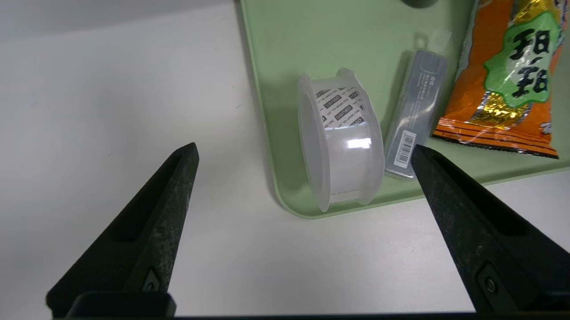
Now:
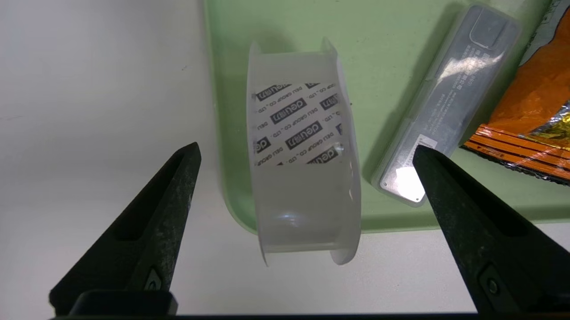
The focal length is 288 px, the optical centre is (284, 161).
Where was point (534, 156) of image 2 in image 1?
[477, 134]
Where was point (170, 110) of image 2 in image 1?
[229, 135]
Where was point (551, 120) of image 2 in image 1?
[479, 107]
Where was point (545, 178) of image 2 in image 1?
[490, 147]
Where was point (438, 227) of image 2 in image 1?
hidden
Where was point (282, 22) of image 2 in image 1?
[302, 70]
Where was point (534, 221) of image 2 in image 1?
[494, 184]
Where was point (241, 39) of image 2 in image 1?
[276, 83]
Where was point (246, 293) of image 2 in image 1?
[296, 272]
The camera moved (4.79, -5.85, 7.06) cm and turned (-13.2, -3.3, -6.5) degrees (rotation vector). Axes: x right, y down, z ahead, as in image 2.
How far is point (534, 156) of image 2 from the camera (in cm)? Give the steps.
In image 1: (477, 134)
Lens distortion: small
Without the rotation = (477, 134) rotated by (13.2, 3.3, 6.5) degrees = (517, 87)
Shift in y = 87 - 156 = -69 px
Pixels from centre = 87 - 161 = -74 px
Depth = (focal length × move down - pixels from centre × move ahead) / shift = (288 × (-5.85) - (-74) × 7.06) / (-69) = (-1684.8 - (-522.44)) / (-69) = -1162.36 / (-69) = 16.8 cm
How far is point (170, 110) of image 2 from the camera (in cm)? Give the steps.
In image 1: (229, 135)
Lens distortion: small
Without the rotation = (229, 135) rotated by (13.2, 3.3, 6.5) degrees = (251, 61)
Shift in x = 251 - 170 = 81 px
Pixels from centre = 251 - 284 = -33 px
Depth = (focal length × move right - pixels from centre × move ahead) / shift = (288 × 4.79 - (-33) × 7.06) / 81 = (1379.52 - (-232.98)) / 81 = 1612.5 / 81 = 19.9 cm
